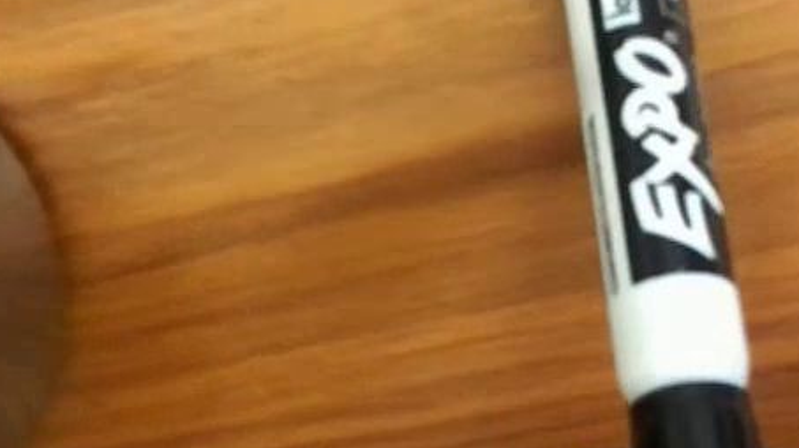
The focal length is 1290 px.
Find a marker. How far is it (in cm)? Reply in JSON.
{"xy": [664, 246], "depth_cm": 16.9}
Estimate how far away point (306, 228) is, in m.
0.235
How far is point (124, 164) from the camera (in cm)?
23.6
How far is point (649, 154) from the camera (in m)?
0.174
